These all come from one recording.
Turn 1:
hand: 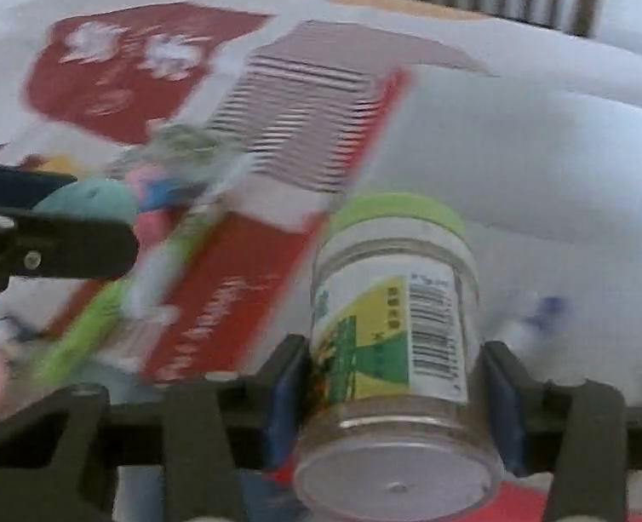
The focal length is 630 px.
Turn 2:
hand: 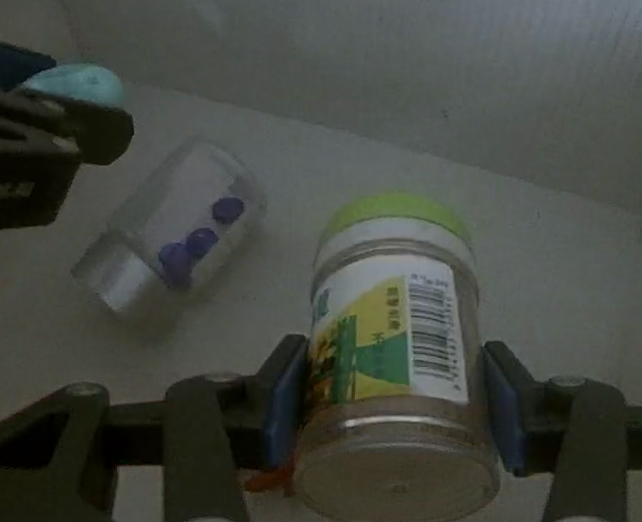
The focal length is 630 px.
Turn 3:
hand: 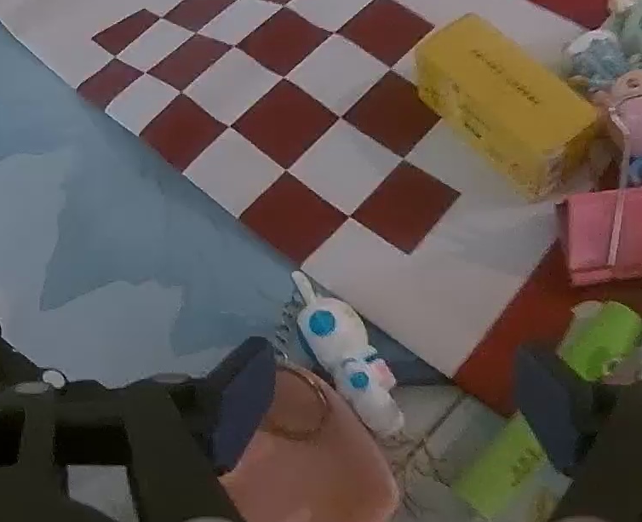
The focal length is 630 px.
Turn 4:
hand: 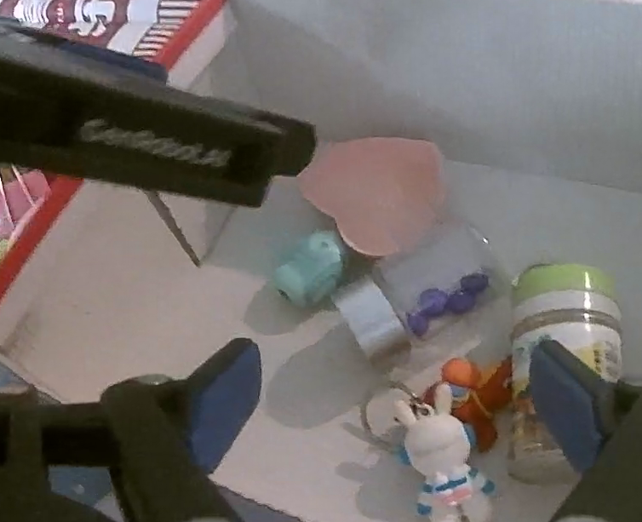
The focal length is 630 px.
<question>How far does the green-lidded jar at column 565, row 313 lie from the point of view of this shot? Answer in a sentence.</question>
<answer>It's roughly 21.9 cm from the lens.</answer>
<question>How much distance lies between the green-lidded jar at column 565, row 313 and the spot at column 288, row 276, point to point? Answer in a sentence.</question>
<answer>They're about 12.8 cm apart.</answer>
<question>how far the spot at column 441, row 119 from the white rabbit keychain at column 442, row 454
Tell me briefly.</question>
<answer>Best guess: 16.8 cm.</answer>
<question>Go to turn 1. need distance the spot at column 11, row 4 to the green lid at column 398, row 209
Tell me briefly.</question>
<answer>Approximately 73.8 cm.</answer>
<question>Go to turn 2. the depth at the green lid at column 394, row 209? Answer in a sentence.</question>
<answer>It's 14.5 cm away.</answer>
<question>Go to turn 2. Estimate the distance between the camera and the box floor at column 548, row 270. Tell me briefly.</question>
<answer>Approximately 23.0 cm.</answer>
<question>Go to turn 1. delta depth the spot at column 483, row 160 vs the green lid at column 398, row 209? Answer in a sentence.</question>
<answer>The gap is 21.3 cm.</answer>
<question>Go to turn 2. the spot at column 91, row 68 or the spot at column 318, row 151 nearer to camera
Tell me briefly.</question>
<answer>Closer: the spot at column 91, row 68</answer>
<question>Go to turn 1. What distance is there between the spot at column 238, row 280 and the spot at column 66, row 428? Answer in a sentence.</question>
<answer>It's about 29.9 cm.</answer>
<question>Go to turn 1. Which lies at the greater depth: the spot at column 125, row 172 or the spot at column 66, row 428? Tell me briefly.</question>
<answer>The spot at column 125, row 172, I'd say.</answer>
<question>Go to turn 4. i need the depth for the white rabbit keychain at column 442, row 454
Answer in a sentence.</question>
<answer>That's 22.4 cm.</answer>
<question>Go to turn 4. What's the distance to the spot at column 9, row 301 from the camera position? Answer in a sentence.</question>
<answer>It's 22.4 cm away.</answer>
